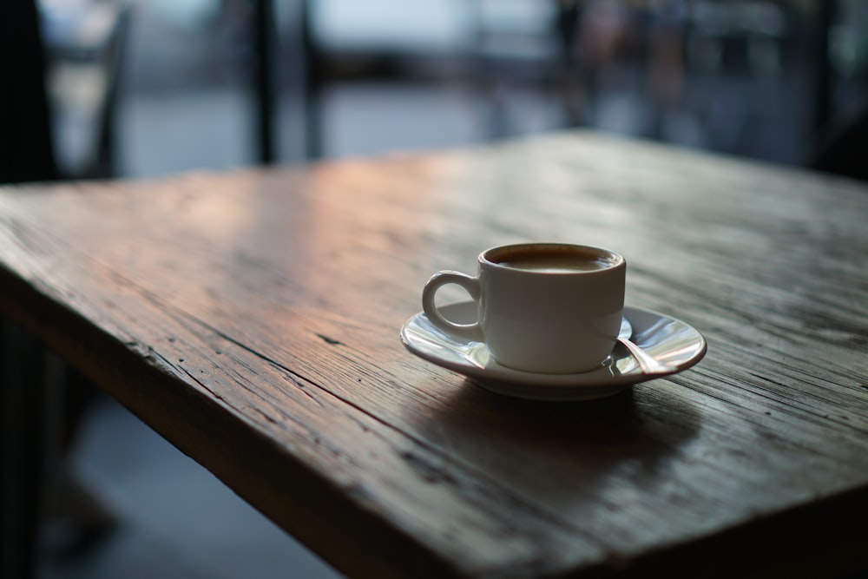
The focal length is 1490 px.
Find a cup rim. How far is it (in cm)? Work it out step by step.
Pixel: (551, 245)
Edge pixels: (480, 253), (626, 260)
Apparent span = √((626 − 480)² + (260 − 253)²) = 146 px
Actual span ≈ 6.2 cm
Distance from the camera = focal length × actual span / apparent span = 1490 × 6.2 / 146 = 63.3 cm
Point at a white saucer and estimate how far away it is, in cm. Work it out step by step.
Pixel: (555, 387)
Edge pixels: (401, 340), (700, 358)
Apparent span = √((700 − 401)² + (358 − 340)²) = 300 px
Actual span ≈ 12.5 cm
Distance from the camera = focal length × actual span / apparent span = 1490 × 12.5 / 300 = 62.1 cm
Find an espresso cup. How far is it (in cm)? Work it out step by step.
Pixel: (540, 305)
Edge pixels: (422, 302), (623, 307)
Apparent span = √((623 − 422)² + (307 − 302)²) = 201 px
Actual span ≈ 8.2 cm
Distance from the camera = focal length × actual span / apparent span = 1490 × 8.2 / 201 = 60.8 cm
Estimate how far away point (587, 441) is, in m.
0.571
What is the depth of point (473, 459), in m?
0.556
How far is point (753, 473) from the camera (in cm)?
54.6
